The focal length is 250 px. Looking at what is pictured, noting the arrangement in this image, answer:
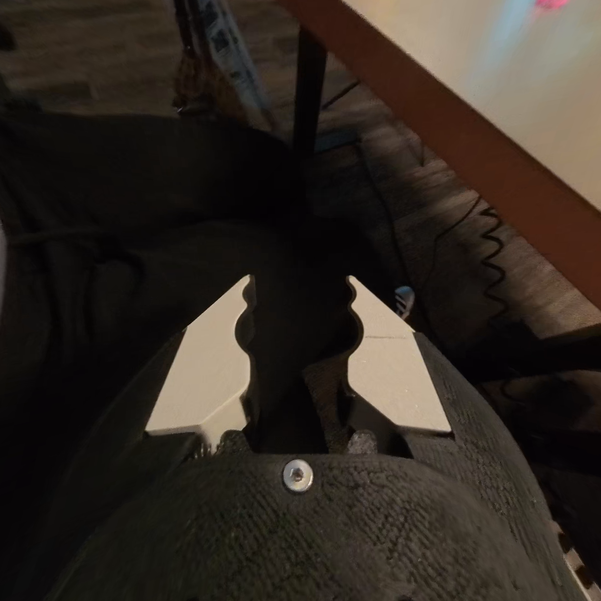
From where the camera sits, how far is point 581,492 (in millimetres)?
642

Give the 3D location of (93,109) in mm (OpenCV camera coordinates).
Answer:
(-922, -849, 1122)

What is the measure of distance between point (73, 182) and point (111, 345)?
6.75 inches

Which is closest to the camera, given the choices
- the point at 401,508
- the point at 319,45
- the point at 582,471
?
the point at 401,508

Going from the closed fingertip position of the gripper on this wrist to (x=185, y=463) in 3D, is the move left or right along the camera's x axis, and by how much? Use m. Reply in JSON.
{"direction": "left", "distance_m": 0.023}

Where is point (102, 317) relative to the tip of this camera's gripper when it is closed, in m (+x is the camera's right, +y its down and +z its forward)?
(-0.149, 0.027, 0.037)

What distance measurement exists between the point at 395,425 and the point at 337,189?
110.1 cm

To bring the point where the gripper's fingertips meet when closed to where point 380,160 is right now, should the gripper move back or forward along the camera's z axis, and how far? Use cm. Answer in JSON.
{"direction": "forward", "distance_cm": 98.4}

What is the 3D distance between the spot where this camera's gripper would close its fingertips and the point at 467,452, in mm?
114

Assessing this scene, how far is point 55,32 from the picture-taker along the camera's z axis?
1352 millimetres

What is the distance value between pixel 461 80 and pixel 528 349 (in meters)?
0.595

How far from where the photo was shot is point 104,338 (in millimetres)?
183

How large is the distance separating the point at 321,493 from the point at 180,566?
0.081 feet

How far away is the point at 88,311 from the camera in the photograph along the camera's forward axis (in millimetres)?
190

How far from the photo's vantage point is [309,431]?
0.239m

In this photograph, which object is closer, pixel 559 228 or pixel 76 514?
pixel 76 514

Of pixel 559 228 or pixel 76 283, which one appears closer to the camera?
pixel 559 228

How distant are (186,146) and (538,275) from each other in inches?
47.66

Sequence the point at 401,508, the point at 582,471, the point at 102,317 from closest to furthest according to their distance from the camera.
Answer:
the point at 401,508 < the point at 102,317 < the point at 582,471

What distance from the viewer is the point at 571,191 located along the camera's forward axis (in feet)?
0.409

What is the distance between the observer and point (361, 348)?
85 mm

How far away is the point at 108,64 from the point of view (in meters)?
1.267

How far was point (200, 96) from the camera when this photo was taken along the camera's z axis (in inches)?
27.45

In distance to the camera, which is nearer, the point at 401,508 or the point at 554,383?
the point at 401,508

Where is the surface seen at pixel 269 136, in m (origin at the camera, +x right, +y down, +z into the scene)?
(-0.041, -0.217, 0.333)

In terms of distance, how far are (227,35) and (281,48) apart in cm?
109.6

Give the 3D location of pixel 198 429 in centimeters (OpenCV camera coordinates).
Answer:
(-2.5, 3.2, 6.2)
